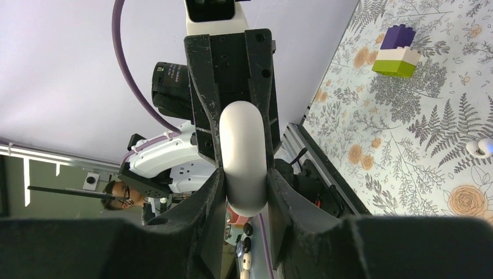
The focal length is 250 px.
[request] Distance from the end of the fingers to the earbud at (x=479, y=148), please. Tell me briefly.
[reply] Estimated at 11.8 inches.
